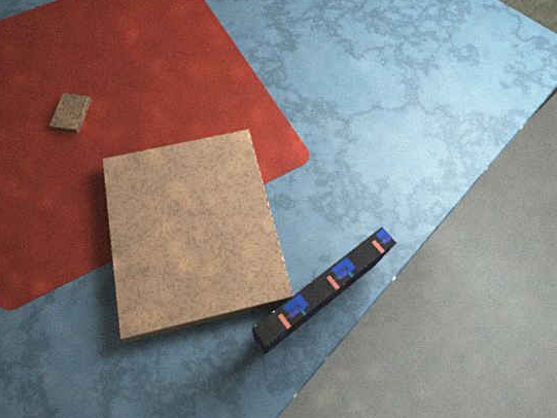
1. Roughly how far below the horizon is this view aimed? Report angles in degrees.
around 67 deg
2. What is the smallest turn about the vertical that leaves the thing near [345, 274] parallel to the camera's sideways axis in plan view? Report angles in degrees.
around 38 deg
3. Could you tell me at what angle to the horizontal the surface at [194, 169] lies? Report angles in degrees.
around 0 deg
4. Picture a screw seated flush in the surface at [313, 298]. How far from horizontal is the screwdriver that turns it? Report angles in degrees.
around 90 deg
